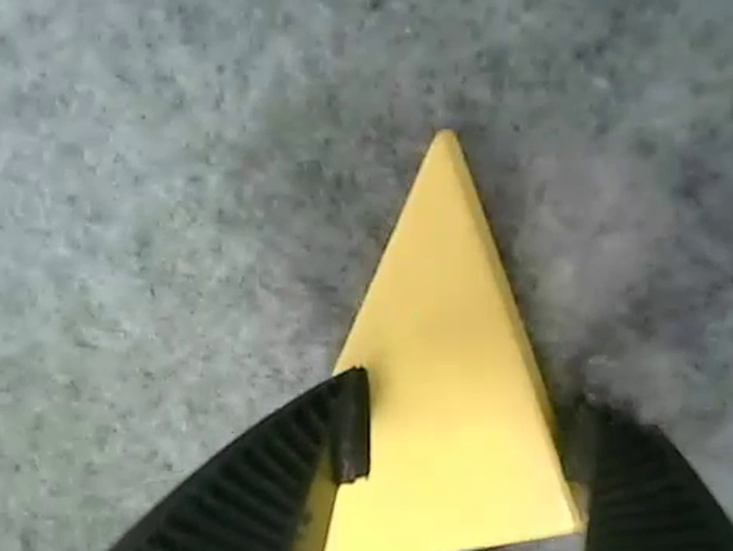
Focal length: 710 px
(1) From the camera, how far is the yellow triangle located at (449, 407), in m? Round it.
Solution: around 0.11 m
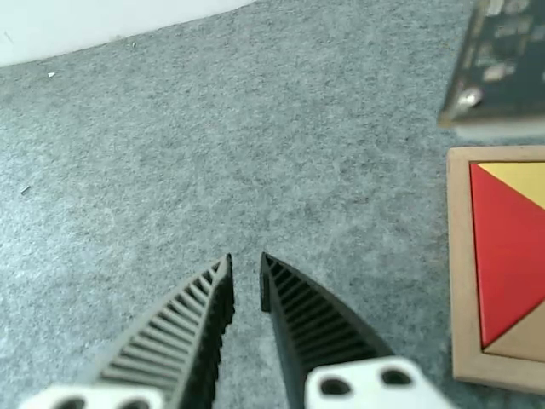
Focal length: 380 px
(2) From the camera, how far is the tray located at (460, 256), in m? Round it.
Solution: around 0.18 m
